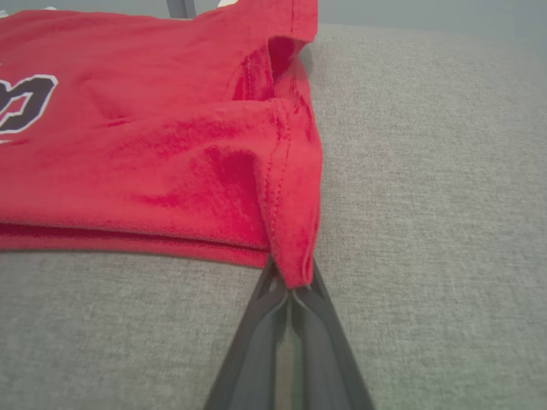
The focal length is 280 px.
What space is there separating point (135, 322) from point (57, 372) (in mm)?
24

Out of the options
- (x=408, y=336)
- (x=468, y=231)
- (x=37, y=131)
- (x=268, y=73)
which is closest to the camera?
(x=408, y=336)

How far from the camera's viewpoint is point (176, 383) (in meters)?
0.076

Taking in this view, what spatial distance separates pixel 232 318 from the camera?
8.7cm

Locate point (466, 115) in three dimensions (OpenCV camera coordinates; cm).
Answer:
(11.6, -5.4, 16.7)

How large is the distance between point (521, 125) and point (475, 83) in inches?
2.04

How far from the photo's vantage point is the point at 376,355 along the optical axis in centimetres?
8.0

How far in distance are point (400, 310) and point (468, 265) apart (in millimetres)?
35

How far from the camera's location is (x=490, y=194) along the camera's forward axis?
0.404 ft

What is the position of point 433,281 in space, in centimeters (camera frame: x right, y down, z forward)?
(5.7, 2.7, 9.5)

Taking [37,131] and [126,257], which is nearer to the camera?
[126,257]

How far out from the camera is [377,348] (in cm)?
8.1

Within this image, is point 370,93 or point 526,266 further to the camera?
point 370,93

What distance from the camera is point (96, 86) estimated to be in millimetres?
154

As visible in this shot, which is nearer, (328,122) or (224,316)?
(224,316)

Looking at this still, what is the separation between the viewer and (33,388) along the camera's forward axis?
7.5cm

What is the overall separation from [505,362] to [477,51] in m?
0.276

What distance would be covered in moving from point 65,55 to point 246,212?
0.550 ft

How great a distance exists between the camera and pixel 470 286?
0.309 ft

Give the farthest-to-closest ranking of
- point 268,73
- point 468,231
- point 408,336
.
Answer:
point 268,73 → point 468,231 → point 408,336

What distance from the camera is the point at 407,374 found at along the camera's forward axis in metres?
0.077

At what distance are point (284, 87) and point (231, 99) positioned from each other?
0.113 feet

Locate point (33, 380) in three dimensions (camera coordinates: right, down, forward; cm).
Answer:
(-6.9, 5.0, 7.6)
